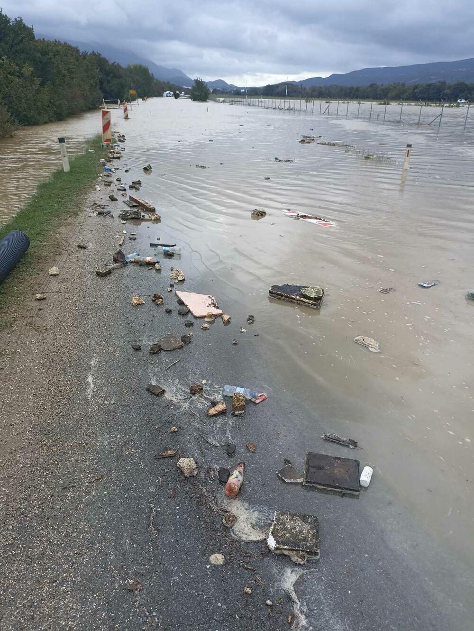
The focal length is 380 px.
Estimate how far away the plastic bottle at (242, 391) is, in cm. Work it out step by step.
Opposite edges: (222, 389), (258, 395)
True size ≈ 33.8 cm
Size in pixels = √((258 − 222)² + (395 − 389)²) = 36 px
Depth = focal length × true size ÷ size in pixels = 380 × 33.8 ÷ 36 = 356.8 cm
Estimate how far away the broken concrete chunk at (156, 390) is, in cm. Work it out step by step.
Opposite edges: (146, 386), (164, 394)
True size ≈ 17.6 cm
Size in pixels = √((164 − 146)² + (394 − 386)²) = 20 px
Depth = focal length × true size ÷ size in pixels = 380 × 17.6 ÷ 20 = 334.4 cm
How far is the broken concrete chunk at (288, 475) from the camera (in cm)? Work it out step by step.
Opposite edges: (276, 474), (302, 474)
True size ≈ 18.9 cm
Size in pixels = 302 − 276 = 26 px
Depth = focal length × true size ÷ size in pixels = 380 × 18.9 ÷ 26 = 276.2 cm
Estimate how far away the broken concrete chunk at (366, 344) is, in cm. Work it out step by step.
Opposite edges: (355, 337), (380, 351)
True size ≈ 32.7 cm
Size in pixels = √((380 − 355)² + (351 − 337)²) = 29 px
Depth = focal length × true size ÷ size in pixels = 380 × 32.7 ÷ 29 = 428.5 cm
